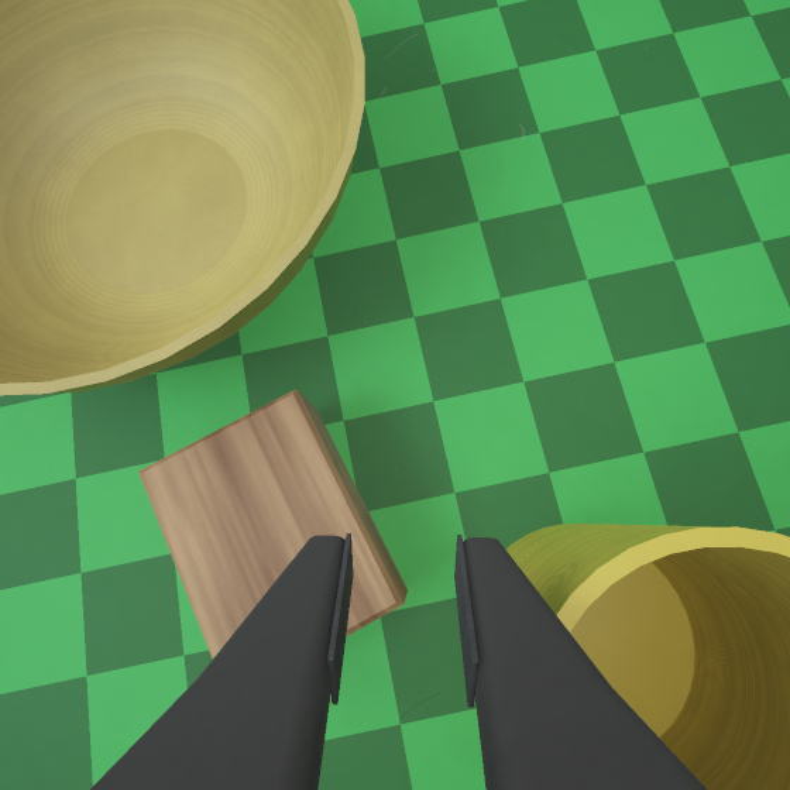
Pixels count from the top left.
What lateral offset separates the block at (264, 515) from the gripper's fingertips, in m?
Around 0.04 metres to the left.

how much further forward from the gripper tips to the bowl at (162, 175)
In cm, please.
Approx. 15 centimetres.

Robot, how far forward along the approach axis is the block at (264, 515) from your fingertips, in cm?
Around 4 centimetres to go.

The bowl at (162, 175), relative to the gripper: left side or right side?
Left, no doubt.

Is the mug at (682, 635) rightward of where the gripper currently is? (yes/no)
Yes.

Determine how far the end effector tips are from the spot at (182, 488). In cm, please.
8 centimetres in a straight line.

